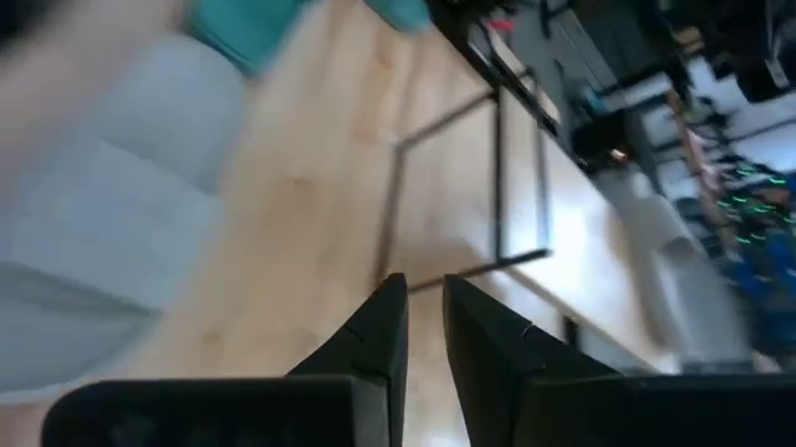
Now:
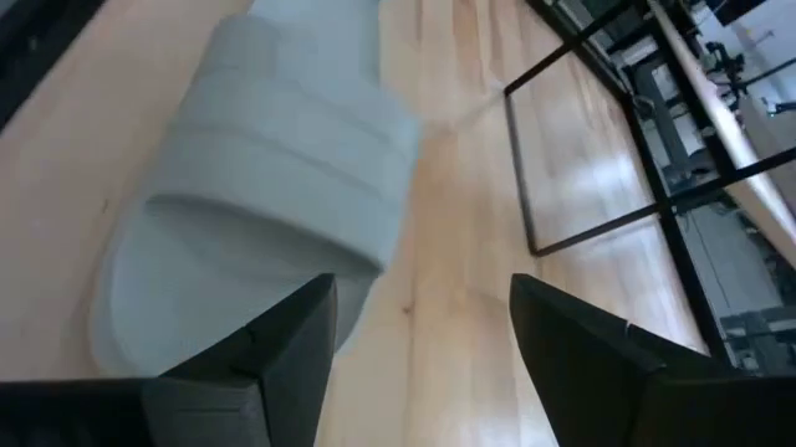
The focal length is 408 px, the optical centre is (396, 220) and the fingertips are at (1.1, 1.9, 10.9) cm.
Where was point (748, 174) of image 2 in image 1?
[514, 262]
